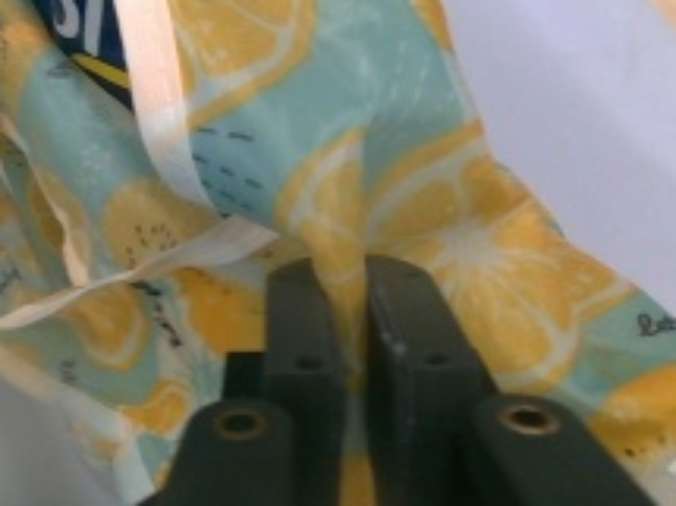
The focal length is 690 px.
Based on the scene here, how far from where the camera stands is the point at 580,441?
6.9 cm

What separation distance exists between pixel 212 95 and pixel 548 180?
1.005 ft

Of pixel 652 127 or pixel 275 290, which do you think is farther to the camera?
pixel 652 127

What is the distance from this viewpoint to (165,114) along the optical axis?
0.334 feet

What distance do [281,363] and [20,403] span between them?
291 mm

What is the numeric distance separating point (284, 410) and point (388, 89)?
0.172ft

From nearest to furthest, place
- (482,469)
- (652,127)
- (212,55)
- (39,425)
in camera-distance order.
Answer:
1. (482,469)
2. (212,55)
3. (39,425)
4. (652,127)

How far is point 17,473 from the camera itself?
0.311 metres

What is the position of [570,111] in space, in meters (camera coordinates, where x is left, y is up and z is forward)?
(-0.128, 0.078, 0.393)

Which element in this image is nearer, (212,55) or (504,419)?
(504,419)

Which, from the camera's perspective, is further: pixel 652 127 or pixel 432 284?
pixel 652 127

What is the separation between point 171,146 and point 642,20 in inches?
15.48

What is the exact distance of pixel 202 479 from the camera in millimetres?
61

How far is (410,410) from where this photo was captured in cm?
8.0

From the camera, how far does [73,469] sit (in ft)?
1.022

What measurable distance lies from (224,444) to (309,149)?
0.046 meters

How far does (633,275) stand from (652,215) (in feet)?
0.121

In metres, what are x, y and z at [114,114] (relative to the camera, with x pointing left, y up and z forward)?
(0.049, 0.030, 0.146)

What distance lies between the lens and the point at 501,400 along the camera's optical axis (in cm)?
7.7

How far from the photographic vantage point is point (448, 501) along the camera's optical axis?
3.20 inches

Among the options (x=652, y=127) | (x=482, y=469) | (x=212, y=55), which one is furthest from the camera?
(x=652, y=127)

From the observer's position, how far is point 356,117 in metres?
0.099

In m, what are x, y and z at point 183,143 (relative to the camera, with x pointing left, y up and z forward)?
(0.024, 0.017, 0.103)
